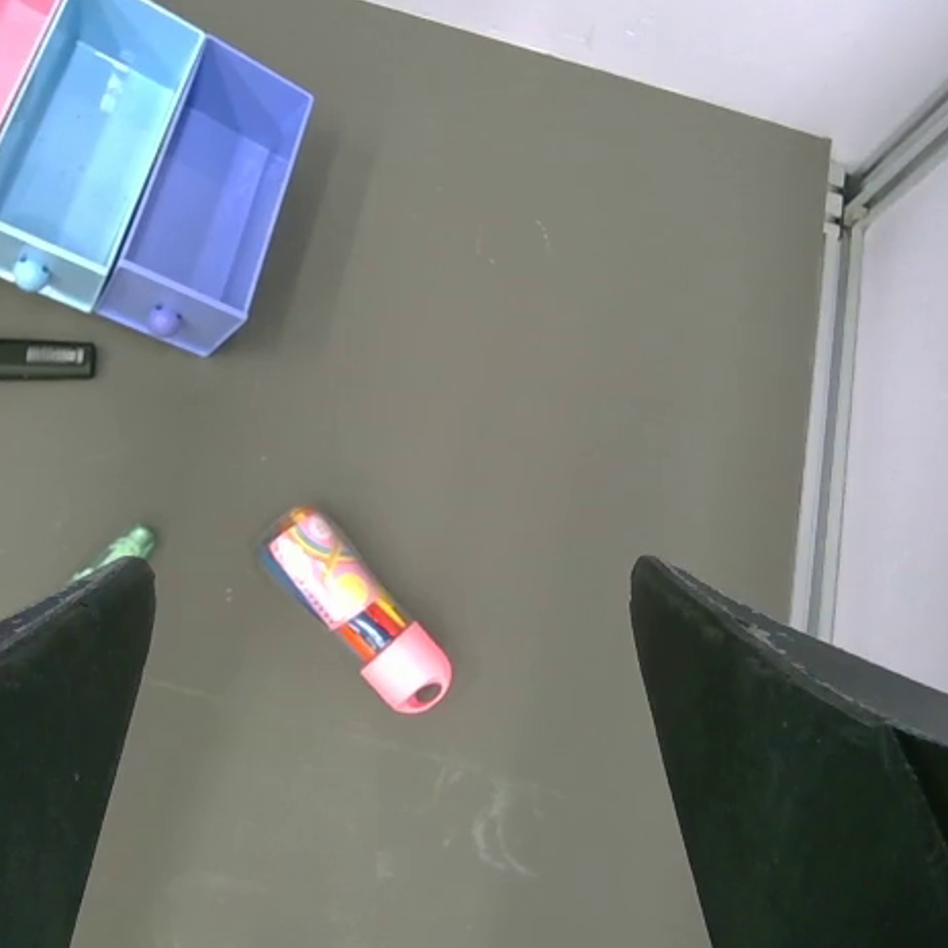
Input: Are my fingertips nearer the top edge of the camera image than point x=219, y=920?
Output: Yes.
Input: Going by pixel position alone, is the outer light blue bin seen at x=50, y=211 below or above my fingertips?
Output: In the picture, the outer light blue bin seen at x=50, y=211 is above the fingertips.
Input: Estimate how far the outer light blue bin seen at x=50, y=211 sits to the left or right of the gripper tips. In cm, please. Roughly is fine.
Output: That's 21 cm left.
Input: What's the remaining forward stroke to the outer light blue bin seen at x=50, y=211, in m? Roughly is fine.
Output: That'd be 0.35 m.
